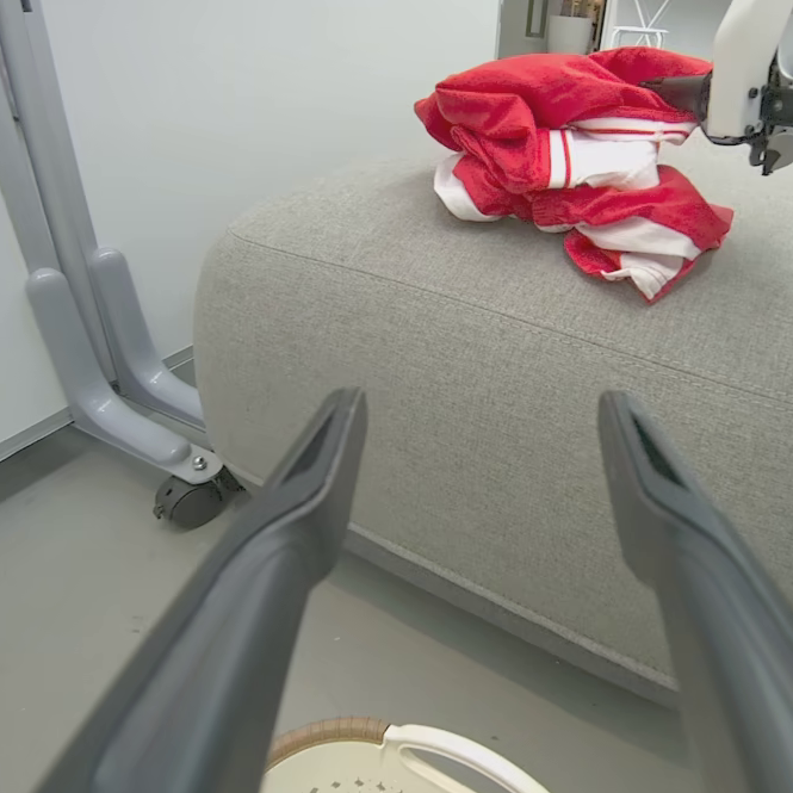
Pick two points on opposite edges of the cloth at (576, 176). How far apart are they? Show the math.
Real size ≈ 14.5 cm
Opposite edges: (557, 54), (591, 273)
Apparent size = sqrt((591 - 557)^2 + (273 - 54)^2) = 222 px
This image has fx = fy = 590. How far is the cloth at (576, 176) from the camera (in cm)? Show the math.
Depth = focal length * real size / apparent size = 590 * 14.5 / 222 = 38.5 cm
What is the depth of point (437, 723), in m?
0.47
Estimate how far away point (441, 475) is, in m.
0.40
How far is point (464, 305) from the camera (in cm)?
37.5
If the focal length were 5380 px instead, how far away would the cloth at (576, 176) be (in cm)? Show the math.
Depth = focal length * real size / apparent size = 5380 * 14.5 / 222 = 351.4 cm
